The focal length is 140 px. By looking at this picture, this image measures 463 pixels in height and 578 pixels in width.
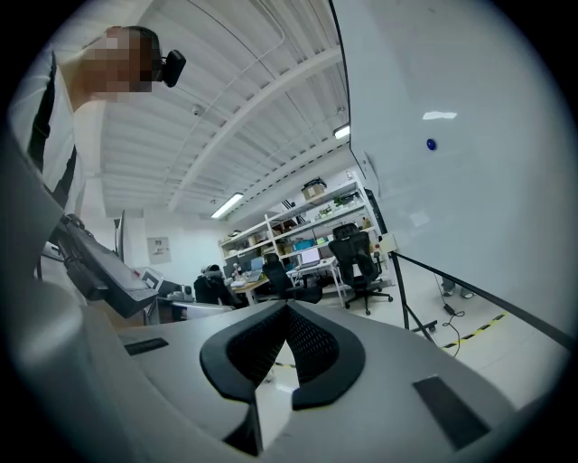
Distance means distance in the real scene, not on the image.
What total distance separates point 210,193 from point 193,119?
7.627 ft

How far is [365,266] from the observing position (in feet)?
5.742

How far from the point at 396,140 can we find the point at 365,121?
0.276 meters

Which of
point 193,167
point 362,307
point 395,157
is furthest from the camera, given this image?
point 193,167

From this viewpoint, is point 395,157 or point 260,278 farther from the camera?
point 260,278

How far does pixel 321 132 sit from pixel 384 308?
352.8cm

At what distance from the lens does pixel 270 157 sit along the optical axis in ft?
10.090

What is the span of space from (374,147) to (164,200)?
4.614 meters

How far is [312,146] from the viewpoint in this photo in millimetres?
3032

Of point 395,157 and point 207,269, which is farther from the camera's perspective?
point 207,269

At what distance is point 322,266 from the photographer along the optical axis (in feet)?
7.292

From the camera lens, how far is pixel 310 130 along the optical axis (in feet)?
8.168

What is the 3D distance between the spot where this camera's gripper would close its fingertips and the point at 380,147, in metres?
0.831

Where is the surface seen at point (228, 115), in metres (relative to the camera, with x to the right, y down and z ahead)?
(-0.897, -1.765, 1.693)

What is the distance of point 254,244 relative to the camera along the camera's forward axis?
417.4 centimetres

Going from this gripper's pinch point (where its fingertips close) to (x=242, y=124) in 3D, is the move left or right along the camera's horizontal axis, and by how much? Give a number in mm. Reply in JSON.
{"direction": "left", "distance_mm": 654}

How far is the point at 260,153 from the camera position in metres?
2.819

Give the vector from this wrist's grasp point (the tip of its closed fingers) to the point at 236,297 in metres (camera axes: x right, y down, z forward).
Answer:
(-0.928, 1.269, 2.205)

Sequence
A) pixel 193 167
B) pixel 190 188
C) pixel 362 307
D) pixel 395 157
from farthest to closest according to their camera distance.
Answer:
1. pixel 190 188
2. pixel 193 167
3. pixel 362 307
4. pixel 395 157

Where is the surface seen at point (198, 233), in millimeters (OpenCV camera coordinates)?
(-2901, 206, 4058)

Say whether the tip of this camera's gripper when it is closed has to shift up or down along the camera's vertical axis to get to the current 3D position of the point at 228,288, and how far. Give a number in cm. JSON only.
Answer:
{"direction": "down", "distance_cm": 104.7}

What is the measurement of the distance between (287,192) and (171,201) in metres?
3.485

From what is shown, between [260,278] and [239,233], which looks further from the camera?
[239,233]

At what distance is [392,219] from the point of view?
802mm

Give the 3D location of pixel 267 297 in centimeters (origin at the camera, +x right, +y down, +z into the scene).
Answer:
(-47.6, 181.6, 332.1)

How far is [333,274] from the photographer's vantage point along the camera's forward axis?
2.160 meters

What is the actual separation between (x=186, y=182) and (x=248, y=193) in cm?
200.7
